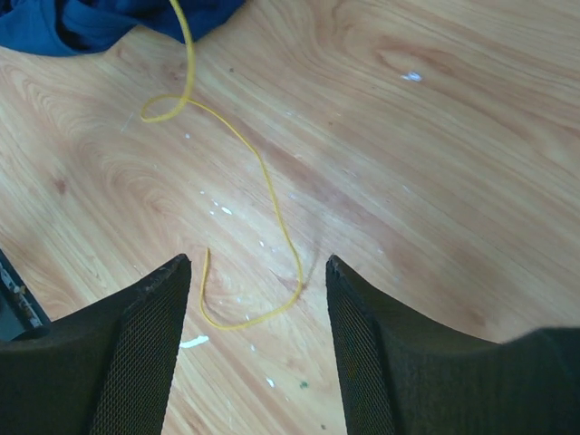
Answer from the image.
What distance is the point at (509, 40) from the camera at?
Options: 13.2 in | 8.4 in
8.4 in
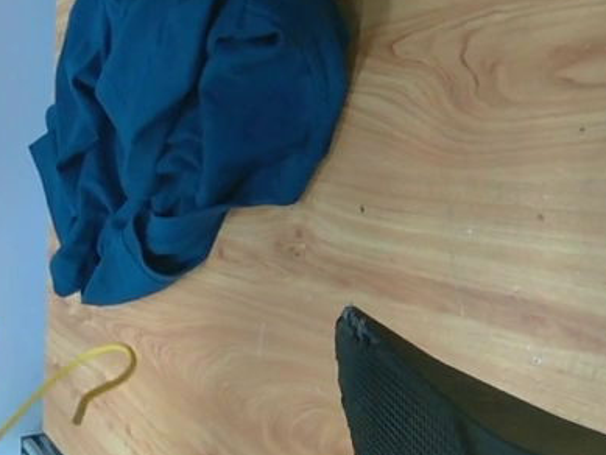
What distance is the point at (215, 228) from the camera at?
Options: 32.3 in | 61.2 in | 17.0 in | 116.0 in
17.0 in
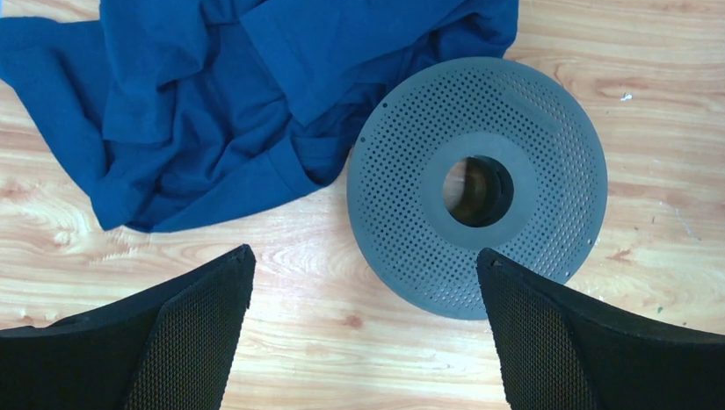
What distance is the point at (665, 179) from the camera at?
Options: 31.5 in | 9.4 in | 21.0 in | 14.0 in
14.0 in
